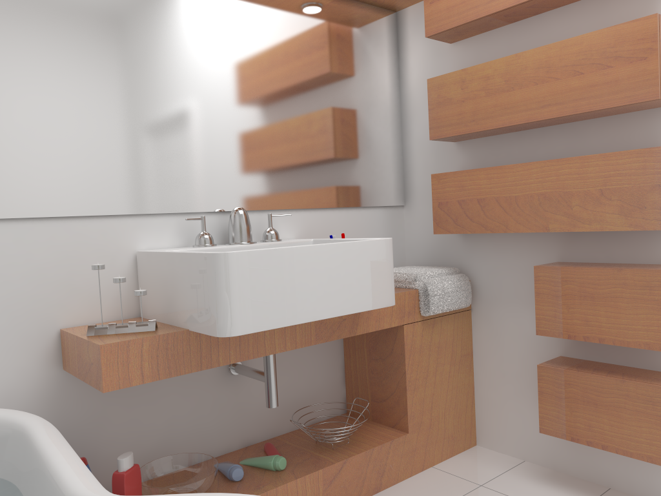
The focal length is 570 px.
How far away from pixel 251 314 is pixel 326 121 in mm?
1121

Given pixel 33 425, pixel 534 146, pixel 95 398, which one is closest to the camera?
pixel 33 425

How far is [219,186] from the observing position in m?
2.04

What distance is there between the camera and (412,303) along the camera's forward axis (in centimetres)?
218

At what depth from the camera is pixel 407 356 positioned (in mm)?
2165

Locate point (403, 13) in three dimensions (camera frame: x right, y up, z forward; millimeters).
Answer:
(329, 1062, 2592)

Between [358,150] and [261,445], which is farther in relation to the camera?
[358,150]

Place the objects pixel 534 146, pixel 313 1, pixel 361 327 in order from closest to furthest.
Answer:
pixel 361 327, pixel 534 146, pixel 313 1

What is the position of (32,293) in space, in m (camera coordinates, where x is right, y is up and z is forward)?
(-0.86, -0.13, 1.66)

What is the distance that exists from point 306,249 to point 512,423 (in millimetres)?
1265

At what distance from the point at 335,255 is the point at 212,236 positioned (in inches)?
22.1

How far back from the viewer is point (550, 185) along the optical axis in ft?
6.34

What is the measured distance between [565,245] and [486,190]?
35 cm

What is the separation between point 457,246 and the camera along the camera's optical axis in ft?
8.03

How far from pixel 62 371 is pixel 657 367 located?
1878mm

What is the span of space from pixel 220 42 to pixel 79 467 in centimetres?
151

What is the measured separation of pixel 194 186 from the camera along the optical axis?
1981 millimetres

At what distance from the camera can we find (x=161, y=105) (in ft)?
6.23

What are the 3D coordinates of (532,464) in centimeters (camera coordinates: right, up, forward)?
(79, -84, 224)

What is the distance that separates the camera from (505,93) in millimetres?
2042

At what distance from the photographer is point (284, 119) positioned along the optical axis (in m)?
2.22

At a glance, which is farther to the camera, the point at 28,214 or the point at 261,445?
the point at 261,445

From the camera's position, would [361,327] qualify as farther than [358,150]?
No
